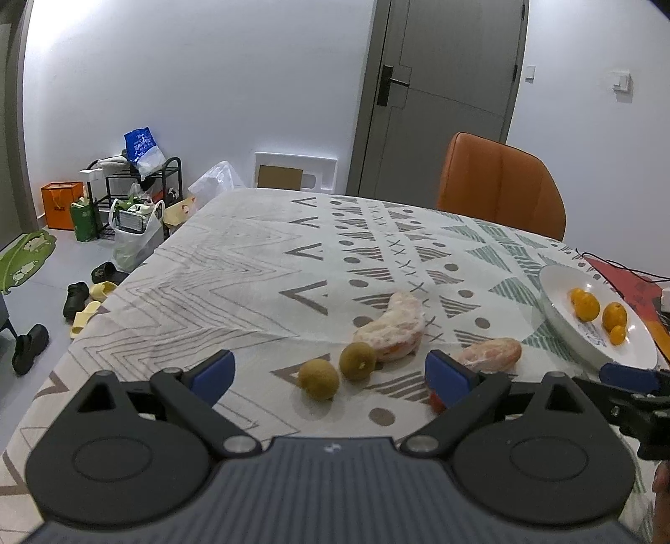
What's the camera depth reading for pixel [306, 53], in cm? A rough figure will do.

129

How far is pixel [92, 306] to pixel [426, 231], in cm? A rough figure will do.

143

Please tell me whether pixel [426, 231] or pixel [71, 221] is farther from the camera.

pixel [71, 221]

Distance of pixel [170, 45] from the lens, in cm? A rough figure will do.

119

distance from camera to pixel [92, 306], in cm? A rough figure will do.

112

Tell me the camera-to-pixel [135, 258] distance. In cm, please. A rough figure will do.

140

